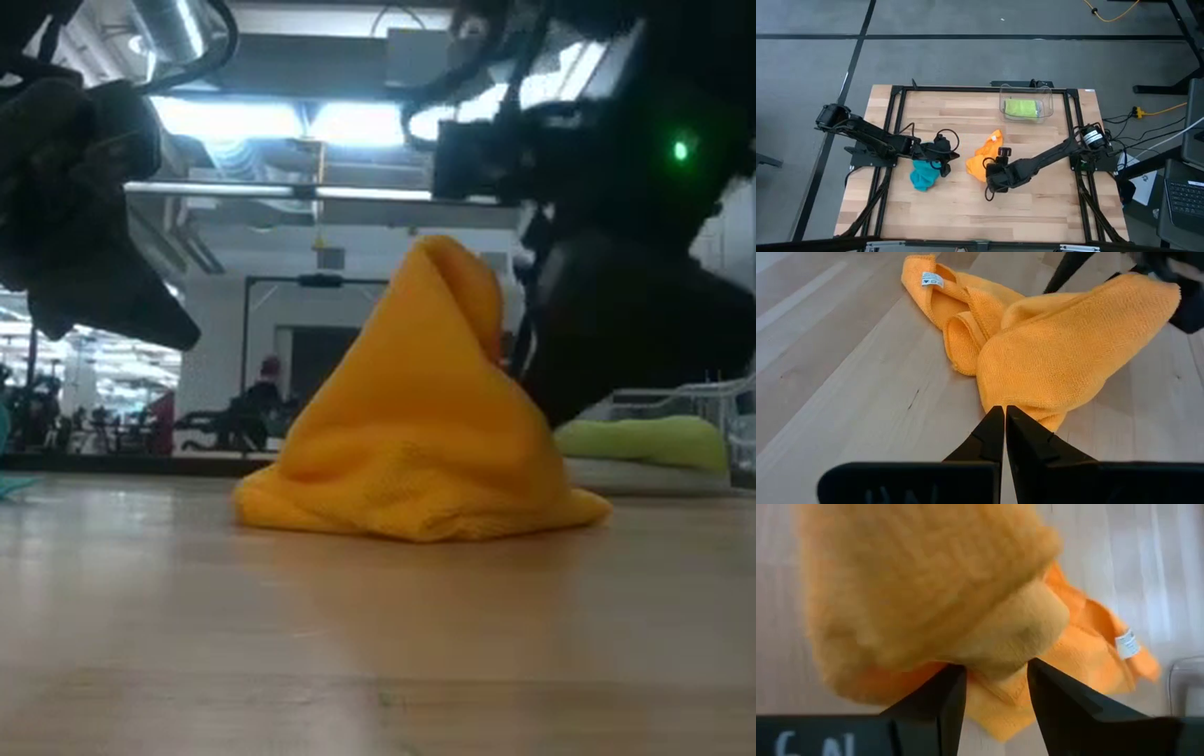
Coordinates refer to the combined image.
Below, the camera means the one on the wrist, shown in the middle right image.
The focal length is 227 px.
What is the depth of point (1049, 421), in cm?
18.6
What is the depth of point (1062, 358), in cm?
17.1
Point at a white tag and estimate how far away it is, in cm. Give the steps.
Pixel: (931, 279)
Edge pixels: (921, 279), (943, 280)
Size in the image = √((943 - 921)² + (280 - 279)²) = 22 px
Real size ≈ 2.4 cm
Distance from the camera = focal length × real size / size in the image = 227 × 2.4 / 22 = 24.8 cm
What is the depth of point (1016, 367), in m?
0.18
